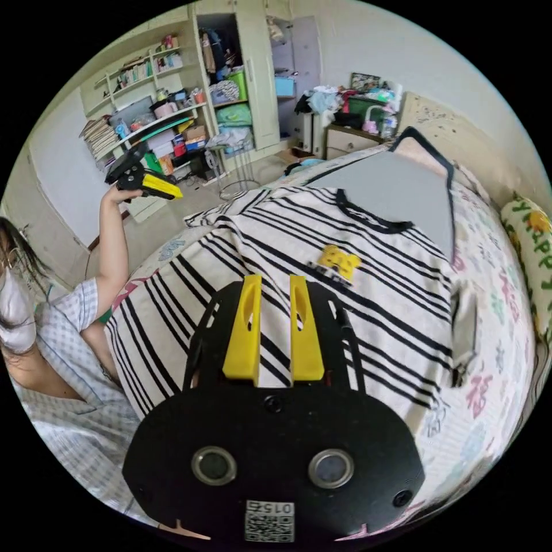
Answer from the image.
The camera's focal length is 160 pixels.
Query: How far off is the spot at pixel x=342, y=150 from whoever took this picture (meters)? Number only.
Result: 1.141
Query: Which one is less deep in the scene, the spot at pixel x=393, y=403 or the spot at pixel x=332, y=180?
Result: spot at pixel x=393, y=403
Query: Compared with the spot at pixel x=378, y=264, is the spot at pixel x=375, y=349 closer to the camera? Answer yes or no.
Result: yes
Query: Work out how far the spot at pixel x=200, y=161 is from the camera's viewpoint. Measure in meters. Number only.
Result: 1.348
Query: depth from camera for the spot at pixel x=252, y=147
Measure in meters. Number only.
Result: 1.644
Query: What distance separates the spot at pixel x=252, y=147 from the spot at pixel x=332, y=180 (meters)? Number only.
Result: 1.891
